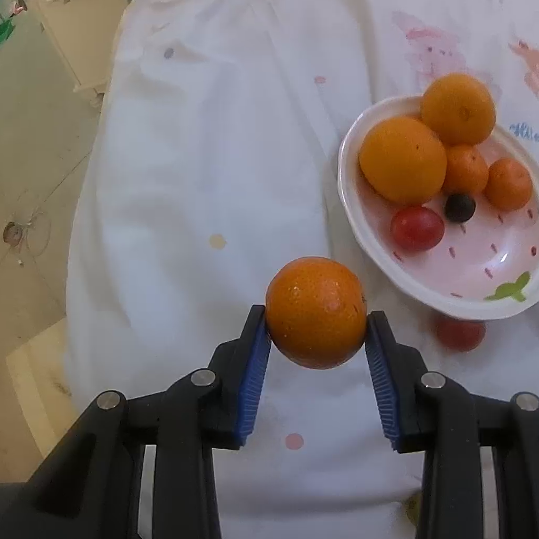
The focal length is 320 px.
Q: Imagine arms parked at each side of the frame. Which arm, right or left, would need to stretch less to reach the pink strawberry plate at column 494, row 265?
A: right
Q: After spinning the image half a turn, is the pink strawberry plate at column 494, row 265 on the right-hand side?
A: no
